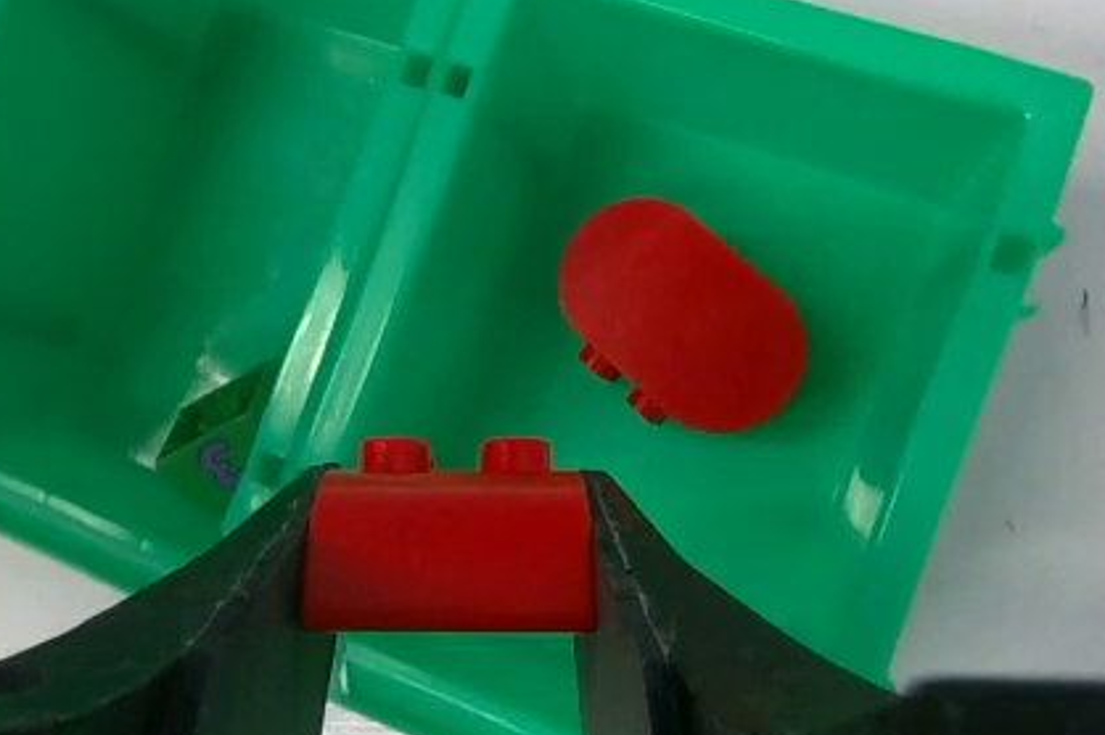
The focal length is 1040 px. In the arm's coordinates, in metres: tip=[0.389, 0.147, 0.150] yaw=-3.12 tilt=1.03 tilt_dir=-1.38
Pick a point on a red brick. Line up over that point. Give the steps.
Red brick: pixel (450, 551)
Spot straight below the gripper: (456, 495)
Error right in the image ≈ 0.007 m
Error up in the image ≈ -0.007 m
Image right, in the arm's axes = (cos(yaw), sin(yaw)) = (cos(-3.12), sin(-3.12)) = (-1.000, -0.022)
Image up, in the arm's axes = (-sin(yaw), cos(yaw)) = (0.022, -1.000)
Move = error right × image right + error up × image up = 0.007 × (-1.000, -0.022) + (-0.007) × (0.022, -1.000) = (-0.007, 0.007) m
Goal = tip + move = (0.389, 0.147) + (-0.007, 0.007) = (0.382, 0.154) m
Distance to move = √((-0.007)² + 0.007²) = 0.010 m
Already lined up (within 0.02 m)? 0.010 < 0.02, so yes
